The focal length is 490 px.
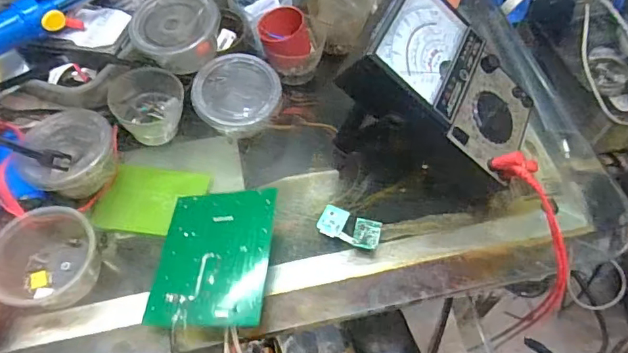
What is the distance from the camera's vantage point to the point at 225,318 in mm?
345

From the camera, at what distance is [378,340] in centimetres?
45.7

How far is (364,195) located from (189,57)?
232 millimetres

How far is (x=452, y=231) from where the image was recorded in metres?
0.424

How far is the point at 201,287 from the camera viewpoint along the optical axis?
0.361 meters

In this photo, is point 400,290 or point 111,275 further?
point 111,275

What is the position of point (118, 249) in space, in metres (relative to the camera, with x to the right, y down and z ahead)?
(-0.179, 0.066, 0.445)

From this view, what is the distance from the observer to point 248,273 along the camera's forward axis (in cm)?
35.8

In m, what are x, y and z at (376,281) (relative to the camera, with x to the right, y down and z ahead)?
(0.051, 0.085, 0.394)

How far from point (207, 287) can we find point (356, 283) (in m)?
0.119

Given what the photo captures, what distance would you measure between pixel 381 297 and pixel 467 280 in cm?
7.2

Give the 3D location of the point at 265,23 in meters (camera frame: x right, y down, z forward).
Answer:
(-0.047, -0.148, 0.471)

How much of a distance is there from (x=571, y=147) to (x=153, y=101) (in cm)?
50.9

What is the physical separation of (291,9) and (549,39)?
1.183 feet

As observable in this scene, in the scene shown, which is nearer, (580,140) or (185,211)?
(185,211)

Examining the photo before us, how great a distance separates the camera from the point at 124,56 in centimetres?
44.2

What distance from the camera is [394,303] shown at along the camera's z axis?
38.2 cm

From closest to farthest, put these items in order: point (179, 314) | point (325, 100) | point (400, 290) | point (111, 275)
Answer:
1. point (179, 314)
2. point (400, 290)
3. point (111, 275)
4. point (325, 100)

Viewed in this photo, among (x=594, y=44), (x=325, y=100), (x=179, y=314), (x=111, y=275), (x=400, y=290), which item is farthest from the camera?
(x=594, y=44)

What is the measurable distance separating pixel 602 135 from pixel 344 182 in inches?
13.24

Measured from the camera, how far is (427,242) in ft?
1.373

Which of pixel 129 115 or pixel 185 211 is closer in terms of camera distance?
pixel 185 211

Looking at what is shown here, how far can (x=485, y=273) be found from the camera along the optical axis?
0.397 meters
